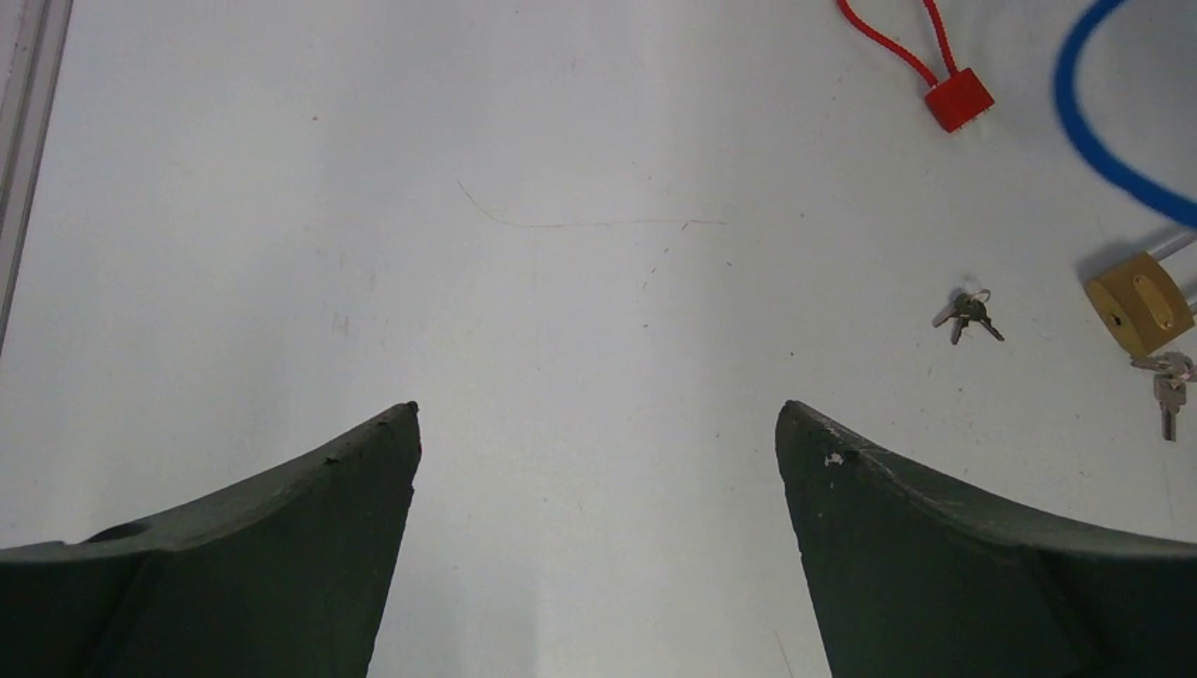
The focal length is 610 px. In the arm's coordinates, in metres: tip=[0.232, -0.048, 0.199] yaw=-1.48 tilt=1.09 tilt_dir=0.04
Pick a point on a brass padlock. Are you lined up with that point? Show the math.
Brass padlock: pixel (1137, 297)
Where the gripper would land if lowered straight down: (564, 449)
Gap right in the picture ≈ 0.361 m
Gap up in the picture ≈ 0.094 m
Picture right, in the arm's axes = (cos(yaw), sin(yaw)) = (cos(-1.48), sin(-1.48)) = (0.091, -0.996)
Picture up, in the arm's axes = (-sin(yaw), cos(yaw)) = (0.996, 0.091)
Move = gap right * picture right + gap up * picture up = 0.361 * (0.091, -0.996) + 0.094 * (0.996, 0.091) = (0.126, -0.351) m
Goal = tip + move = (0.232, -0.048) + (0.126, -0.351) = (0.358, -0.399) m
Length of the move = sqrt(0.126^2 + (-0.351)^2) = 0.373 m
Lined up (within 0.02 m)? 0.373 >= 0.02, so no
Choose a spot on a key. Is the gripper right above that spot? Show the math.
Key: pixel (1169, 389)
Where the gripper would land if lowered straight down: (564, 449)
Gap right in the picture ≈ 0.389 m
Gap up in the picture ≈ 0.038 m
Picture right, in the arm's axes = (cos(yaw), sin(yaw)) = (cos(-1.48), sin(-1.48)) = (0.091, -0.996)
Picture up, in the arm's axes = (-sin(yaw), cos(yaw)) = (0.996, 0.091)
Move = gap right * picture right + gap up * picture up = 0.389 * (0.091, -0.996) + 0.038 * (0.996, 0.091) = (0.073, -0.384) m
Goal = tip + move = (0.232, -0.048) + (0.073, -0.384) = (0.305, -0.432) m
Length of the move = sqrt(0.073^2 + (-0.384)^2) = 0.391 m
Lined up (within 0.02 m)? 0.391 >= 0.02, so no
